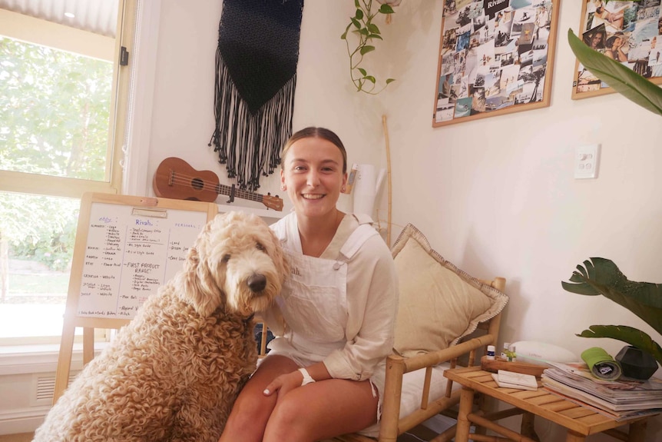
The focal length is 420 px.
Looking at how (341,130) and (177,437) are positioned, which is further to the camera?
(341,130)

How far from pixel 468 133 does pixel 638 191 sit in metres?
0.88

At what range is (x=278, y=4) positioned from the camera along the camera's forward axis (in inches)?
96.7

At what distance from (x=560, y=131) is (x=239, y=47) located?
1.69 meters

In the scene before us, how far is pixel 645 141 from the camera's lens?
162 cm

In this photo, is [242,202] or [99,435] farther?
[242,202]

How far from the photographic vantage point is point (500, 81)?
7.02ft

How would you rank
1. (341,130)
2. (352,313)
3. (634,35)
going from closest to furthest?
(352,313), (634,35), (341,130)

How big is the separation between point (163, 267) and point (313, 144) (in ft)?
2.91

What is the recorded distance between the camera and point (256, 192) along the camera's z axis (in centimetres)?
246

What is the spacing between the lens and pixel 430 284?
2014 millimetres

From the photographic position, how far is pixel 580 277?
133 cm

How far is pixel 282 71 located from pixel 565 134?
1543mm

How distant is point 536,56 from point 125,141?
2043 mm

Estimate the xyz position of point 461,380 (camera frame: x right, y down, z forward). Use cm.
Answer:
(45, 55, 147)

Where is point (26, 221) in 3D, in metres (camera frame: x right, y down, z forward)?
(-1.51, 0.00, 2.11)

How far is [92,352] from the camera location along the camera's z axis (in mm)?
1708

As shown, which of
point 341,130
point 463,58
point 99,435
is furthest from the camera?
point 341,130

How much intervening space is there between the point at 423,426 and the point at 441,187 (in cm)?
134

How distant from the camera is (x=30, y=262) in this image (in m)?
2.16

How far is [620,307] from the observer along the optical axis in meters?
1.63

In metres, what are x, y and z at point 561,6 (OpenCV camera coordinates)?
(1.04, -0.96, 1.91)
